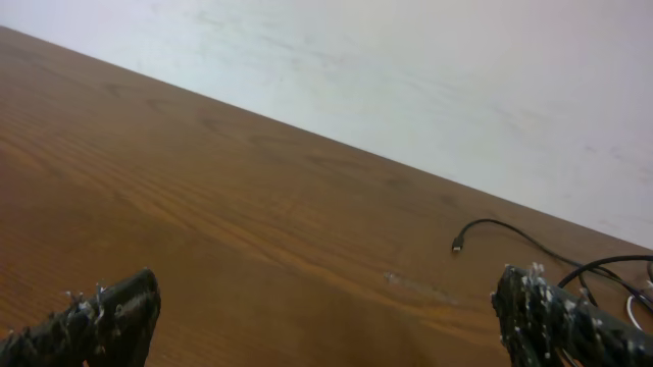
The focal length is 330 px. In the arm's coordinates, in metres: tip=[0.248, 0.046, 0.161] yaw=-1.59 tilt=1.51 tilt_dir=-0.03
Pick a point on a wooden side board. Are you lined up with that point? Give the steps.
Wooden side board: at (157, 179)
Spot straight below the gripper: below the image
Error right in the image ~ -0.179 m
Error up in the image ~ 0.289 m
Image right, in the arm's axes = (cos(yaw), sin(yaw)) = (cos(-1.59), sin(-1.59)) = (-0.019, -1.000)
Image up, in the arm's axes = (-sin(yaw), cos(yaw)) = (1.000, -0.019)
Move = error right * image right + error up * image up = -0.179 * (-0.019, -1.000) + 0.289 * (1.000, -0.019) = (0.292, 0.174) m
Target = tip + move = (0.248, 0.046) + (0.292, 0.174) = (0.540, 0.220) m
Length of the move = sqrt(0.292**2 + 0.174**2) = 0.340 m
Lined up (within 0.02 m)? 0.340 >= 0.02, so no
